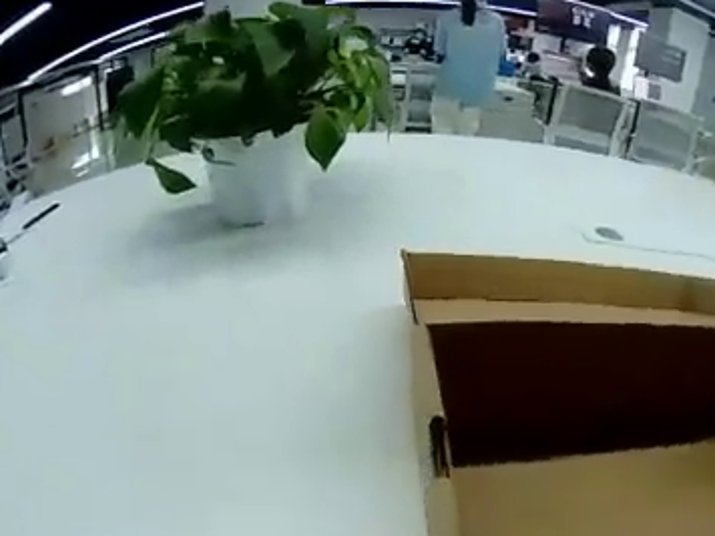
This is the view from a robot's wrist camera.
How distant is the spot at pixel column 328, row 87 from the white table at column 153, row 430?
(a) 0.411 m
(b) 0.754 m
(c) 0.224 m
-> (a)
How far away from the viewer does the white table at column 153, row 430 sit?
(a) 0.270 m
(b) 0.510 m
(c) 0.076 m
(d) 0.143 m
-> (a)
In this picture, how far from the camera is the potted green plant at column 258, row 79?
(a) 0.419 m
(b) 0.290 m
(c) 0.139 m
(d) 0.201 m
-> (a)
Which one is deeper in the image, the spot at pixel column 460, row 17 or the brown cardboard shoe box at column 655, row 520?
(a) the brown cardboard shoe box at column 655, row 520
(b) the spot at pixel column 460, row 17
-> (b)
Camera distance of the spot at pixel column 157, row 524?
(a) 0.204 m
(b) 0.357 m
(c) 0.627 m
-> (a)
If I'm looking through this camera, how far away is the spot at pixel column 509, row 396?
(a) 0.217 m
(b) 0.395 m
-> (a)
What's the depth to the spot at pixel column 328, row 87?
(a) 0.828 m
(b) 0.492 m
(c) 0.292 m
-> (b)
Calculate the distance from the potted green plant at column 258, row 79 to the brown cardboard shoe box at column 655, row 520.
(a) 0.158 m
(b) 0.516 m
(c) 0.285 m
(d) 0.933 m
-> (b)
